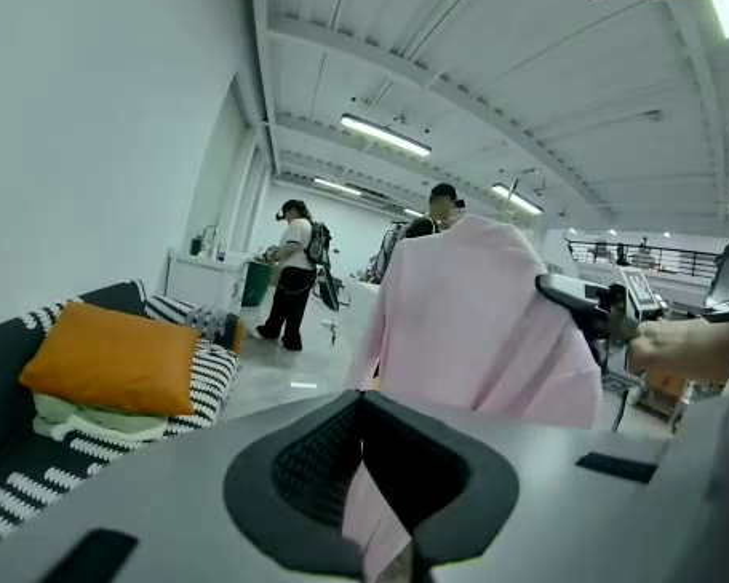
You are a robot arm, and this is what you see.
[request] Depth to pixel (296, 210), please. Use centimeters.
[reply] Approx. 205.0 cm.
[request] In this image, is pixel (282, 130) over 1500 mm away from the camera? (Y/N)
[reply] Y.
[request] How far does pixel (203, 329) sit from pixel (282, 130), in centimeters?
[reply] Approx. 310.3 cm.
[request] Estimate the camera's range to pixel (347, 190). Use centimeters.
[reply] Approx. 368.7 cm.
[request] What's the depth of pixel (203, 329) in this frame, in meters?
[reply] Approx. 1.121 m.
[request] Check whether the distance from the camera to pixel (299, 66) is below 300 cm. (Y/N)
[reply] Y.
